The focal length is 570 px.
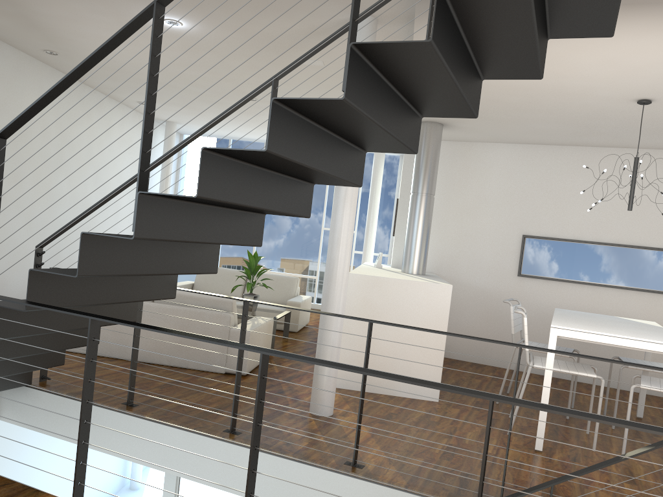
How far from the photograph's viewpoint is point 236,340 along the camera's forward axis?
13.7ft

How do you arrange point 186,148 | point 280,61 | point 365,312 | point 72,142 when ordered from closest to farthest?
point 365,312, point 280,61, point 72,142, point 186,148

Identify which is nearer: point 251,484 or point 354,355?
point 251,484

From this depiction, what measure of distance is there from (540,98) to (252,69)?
7.60 feet

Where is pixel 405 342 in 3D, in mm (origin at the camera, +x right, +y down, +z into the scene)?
(532, 563, 4119)

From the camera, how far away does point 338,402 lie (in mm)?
3820

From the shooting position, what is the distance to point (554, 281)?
5.47 m

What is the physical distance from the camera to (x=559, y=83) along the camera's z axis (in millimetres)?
3583

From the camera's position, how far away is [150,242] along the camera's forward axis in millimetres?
2465

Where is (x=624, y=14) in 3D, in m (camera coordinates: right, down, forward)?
(1.29, -1.10, 2.53)

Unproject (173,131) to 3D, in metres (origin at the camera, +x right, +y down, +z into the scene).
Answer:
(-2.13, -1.79, 7.77)

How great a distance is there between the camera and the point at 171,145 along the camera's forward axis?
778 centimetres

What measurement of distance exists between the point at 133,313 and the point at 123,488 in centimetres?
592

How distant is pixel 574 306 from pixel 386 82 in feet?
13.4

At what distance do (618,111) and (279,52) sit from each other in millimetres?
2481

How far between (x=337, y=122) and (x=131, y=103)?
5517 millimetres

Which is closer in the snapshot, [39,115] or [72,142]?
[39,115]

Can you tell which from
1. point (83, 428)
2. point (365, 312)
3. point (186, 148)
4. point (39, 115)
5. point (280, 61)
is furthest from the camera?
point (186, 148)

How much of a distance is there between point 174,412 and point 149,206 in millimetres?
1586

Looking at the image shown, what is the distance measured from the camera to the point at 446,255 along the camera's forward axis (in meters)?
5.86

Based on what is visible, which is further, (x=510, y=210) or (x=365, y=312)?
(x=510, y=210)

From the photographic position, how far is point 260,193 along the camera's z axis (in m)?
2.30

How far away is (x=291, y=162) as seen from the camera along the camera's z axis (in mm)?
2036
